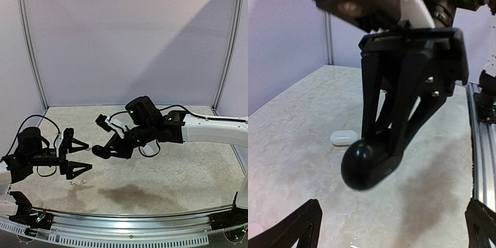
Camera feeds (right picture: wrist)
Is the pale case at pixel column 344, row 137 positioned less than 50 cm from the arm's fingertips?
yes
